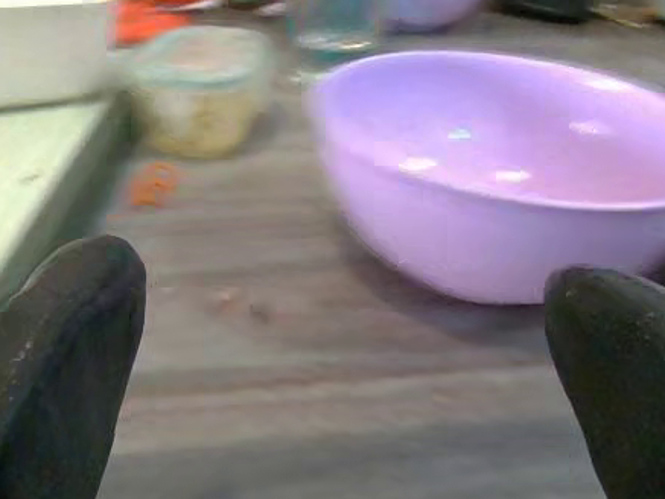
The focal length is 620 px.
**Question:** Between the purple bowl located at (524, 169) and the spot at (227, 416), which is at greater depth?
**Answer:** the purple bowl located at (524, 169)

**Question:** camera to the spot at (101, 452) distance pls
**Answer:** 8.1 cm

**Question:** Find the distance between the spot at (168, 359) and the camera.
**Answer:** 19.2 cm

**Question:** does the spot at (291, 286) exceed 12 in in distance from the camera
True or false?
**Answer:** false

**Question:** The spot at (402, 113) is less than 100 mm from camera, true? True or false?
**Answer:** false

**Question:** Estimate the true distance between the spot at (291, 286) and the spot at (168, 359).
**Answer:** 5.5 cm

